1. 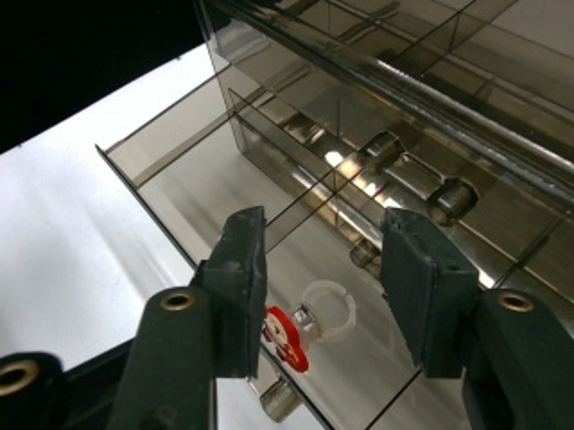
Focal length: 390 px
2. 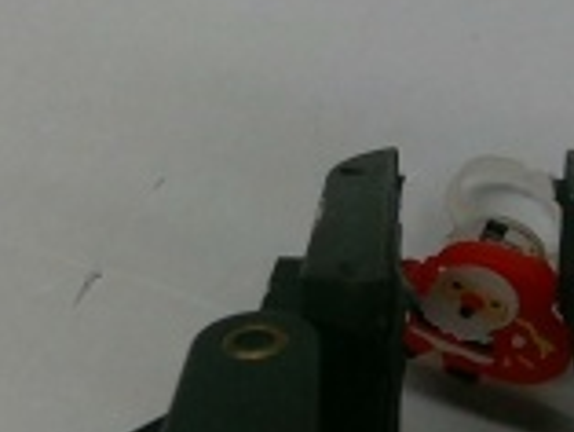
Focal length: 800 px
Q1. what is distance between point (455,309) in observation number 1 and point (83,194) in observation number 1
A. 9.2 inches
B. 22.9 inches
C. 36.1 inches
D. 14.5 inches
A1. A. 9.2 inches

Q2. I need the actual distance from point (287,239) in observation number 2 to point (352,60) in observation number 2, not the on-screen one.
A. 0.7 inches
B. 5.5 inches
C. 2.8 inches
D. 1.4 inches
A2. D. 1.4 inches

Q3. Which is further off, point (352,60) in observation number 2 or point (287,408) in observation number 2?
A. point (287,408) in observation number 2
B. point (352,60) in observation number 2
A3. B. point (352,60) in observation number 2

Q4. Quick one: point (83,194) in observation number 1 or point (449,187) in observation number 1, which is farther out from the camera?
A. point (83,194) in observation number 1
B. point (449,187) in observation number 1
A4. A. point (83,194) in observation number 1

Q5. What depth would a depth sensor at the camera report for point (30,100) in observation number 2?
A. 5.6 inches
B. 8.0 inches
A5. A. 5.6 inches

